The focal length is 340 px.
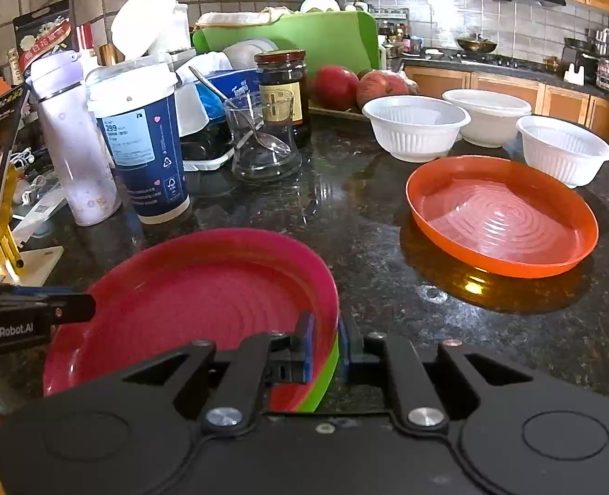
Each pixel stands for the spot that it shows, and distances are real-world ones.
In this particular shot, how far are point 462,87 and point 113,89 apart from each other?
2570 millimetres

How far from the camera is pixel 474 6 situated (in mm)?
2155

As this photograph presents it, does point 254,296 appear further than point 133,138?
No

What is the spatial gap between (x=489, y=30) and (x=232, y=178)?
308.5cm

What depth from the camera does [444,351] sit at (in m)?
0.080

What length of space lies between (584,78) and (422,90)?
1.448 metres

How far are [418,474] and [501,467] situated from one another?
13 mm

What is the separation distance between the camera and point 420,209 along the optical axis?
304 mm

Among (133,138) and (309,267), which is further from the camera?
(133,138)

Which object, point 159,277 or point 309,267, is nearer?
point 309,267

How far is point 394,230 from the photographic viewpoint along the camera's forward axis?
290mm

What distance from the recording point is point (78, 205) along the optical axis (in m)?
0.333

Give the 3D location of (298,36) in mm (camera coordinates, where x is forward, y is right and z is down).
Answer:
(615, -18, -435)

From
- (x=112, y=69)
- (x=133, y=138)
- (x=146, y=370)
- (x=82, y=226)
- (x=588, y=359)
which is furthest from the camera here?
(x=112, y=69)

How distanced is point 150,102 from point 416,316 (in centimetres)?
27.4

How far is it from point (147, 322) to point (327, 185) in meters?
0.240

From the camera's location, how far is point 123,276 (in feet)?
0.704

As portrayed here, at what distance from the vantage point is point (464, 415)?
0.204 feet

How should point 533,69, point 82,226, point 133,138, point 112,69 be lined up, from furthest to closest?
point 533,69
point 112,69
point 82,226
point 133,138

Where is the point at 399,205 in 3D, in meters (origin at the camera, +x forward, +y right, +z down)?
(0.320, 0.091, -0.040)

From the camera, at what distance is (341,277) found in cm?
25.1

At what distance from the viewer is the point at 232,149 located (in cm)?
41.0

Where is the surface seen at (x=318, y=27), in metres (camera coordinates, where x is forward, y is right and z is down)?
(0.589, 0.023, -0.440)
